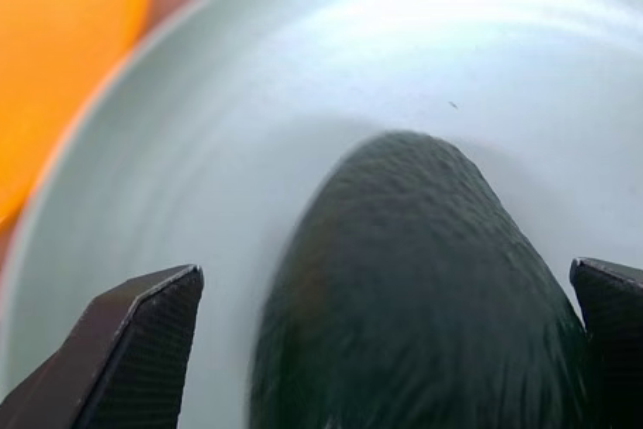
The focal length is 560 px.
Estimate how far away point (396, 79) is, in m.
0.149
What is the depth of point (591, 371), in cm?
8.6
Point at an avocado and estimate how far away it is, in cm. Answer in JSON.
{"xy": [432, 377], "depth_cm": 7.5}
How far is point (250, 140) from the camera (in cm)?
14.5
